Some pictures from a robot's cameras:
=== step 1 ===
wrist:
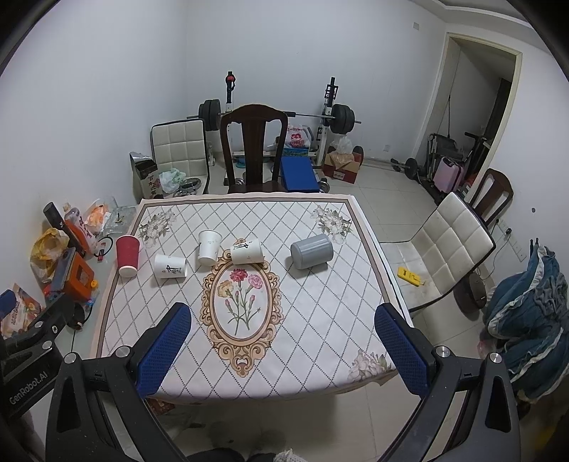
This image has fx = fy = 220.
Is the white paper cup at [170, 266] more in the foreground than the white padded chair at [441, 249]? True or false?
True.
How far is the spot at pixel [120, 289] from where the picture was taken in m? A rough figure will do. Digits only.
0.54
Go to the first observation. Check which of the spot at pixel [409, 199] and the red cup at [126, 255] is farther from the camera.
spot at pixel [409, 199]
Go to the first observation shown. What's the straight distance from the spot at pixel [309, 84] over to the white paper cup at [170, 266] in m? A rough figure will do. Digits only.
2.32
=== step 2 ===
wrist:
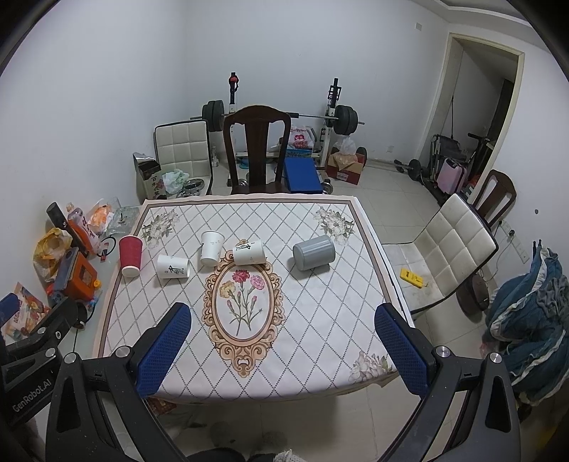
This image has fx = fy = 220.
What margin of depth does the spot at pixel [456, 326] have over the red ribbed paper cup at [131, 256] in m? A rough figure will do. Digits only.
0.66
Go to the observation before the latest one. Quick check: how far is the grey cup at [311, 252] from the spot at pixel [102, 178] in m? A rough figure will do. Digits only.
1.06
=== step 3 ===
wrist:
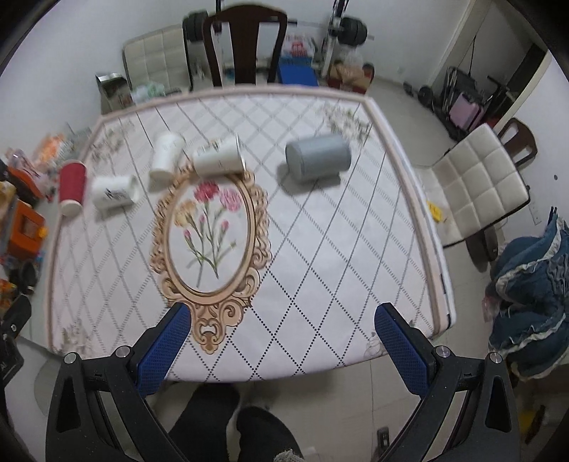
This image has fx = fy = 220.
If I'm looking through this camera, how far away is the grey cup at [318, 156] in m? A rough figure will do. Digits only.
0.36
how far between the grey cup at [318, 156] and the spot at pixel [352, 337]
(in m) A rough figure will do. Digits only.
0.32
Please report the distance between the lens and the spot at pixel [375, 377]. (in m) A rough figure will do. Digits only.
0.92
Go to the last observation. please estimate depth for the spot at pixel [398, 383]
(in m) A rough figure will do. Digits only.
0.91
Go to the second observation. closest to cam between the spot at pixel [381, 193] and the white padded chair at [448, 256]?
white padded chair at [448, 256]
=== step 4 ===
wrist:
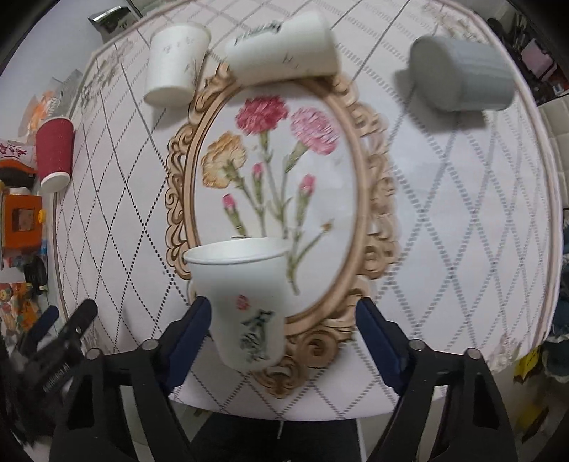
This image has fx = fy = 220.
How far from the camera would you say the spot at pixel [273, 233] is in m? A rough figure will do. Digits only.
0.19
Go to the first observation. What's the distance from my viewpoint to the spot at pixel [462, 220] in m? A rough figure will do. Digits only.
0.85
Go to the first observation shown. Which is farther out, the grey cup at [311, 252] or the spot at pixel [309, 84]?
spot at pixel [309, 84]
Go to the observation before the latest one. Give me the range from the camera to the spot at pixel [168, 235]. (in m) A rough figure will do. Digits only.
0.36
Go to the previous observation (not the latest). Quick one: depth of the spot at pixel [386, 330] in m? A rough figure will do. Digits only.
0.10
